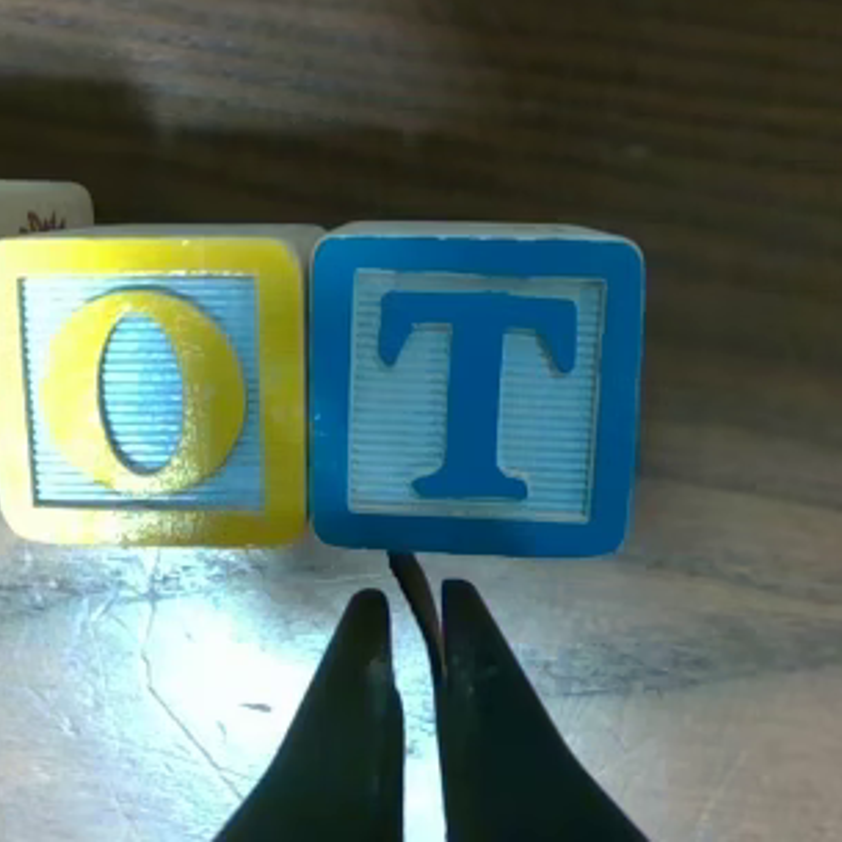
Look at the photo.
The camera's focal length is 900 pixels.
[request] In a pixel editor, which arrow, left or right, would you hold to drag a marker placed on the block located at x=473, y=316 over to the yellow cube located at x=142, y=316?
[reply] left
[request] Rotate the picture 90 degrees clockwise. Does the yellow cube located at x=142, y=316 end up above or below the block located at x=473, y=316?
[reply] above
